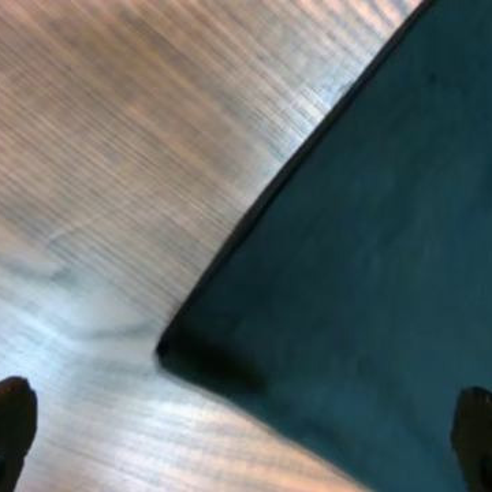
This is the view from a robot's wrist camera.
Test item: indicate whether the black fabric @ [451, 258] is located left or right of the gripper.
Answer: Right
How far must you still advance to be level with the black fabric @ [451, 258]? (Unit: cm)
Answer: Approximately 8.9 cm
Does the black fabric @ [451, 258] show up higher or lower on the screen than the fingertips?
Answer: Higher
